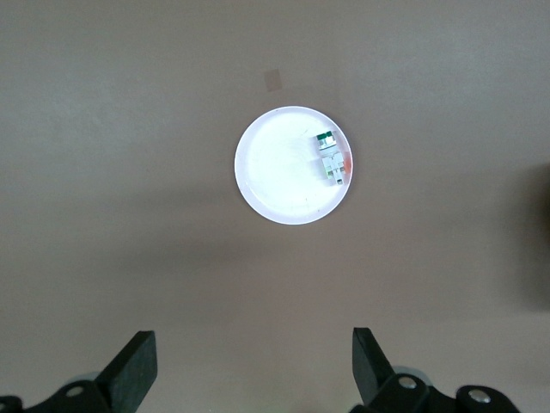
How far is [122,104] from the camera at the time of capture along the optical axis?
1.744 ft

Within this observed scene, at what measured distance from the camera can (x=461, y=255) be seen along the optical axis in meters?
0.554

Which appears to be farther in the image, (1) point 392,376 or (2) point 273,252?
(2) point 273,252

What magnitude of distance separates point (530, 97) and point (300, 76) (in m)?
0.343

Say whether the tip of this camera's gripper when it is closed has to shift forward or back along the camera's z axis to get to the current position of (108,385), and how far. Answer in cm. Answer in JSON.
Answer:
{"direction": "back", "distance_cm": 5.2}

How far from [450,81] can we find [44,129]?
0.651 metres

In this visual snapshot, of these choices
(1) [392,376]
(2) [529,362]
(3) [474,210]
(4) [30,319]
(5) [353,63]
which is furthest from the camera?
(4) [30,319]

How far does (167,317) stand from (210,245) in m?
0.171

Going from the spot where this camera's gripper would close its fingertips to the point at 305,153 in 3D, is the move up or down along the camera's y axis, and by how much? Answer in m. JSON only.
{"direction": "up", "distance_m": 0.152}

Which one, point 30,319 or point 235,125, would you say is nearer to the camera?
point 235,125

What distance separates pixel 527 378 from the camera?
60.0 cm

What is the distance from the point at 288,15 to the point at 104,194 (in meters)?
0.415

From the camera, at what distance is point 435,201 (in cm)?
53.5

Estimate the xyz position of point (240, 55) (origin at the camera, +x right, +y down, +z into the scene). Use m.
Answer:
(-0.057, -0.234, 0.503)

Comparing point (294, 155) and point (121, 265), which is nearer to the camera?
point (294, 155)

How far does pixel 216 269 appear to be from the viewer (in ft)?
1.933

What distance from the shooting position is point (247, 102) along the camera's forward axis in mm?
518

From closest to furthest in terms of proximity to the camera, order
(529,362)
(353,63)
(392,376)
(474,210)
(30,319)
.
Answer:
(392,376) < (353,63) < (474,210) < (529,362) < (30,319)

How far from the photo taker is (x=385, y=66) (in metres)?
0.493

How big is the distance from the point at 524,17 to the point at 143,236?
0.673m

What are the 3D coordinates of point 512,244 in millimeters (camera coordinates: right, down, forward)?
(387, 57, 543)

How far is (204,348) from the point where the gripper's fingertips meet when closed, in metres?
0.524

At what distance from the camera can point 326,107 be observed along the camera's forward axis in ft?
1.681

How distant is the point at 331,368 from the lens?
0.623 metres

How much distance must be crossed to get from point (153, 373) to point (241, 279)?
446 millimetres

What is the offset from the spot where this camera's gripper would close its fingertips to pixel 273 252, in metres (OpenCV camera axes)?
(0.003, 0.010, 0.410)

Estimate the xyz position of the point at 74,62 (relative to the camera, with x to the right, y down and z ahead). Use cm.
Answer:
(-32.1, -23.3, 52.1)
